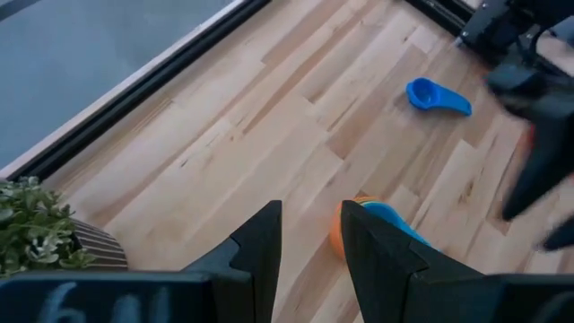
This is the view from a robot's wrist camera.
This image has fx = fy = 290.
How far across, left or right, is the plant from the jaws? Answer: I'd say 16.4 cm to the left.
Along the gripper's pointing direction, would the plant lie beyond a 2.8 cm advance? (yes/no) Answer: yes
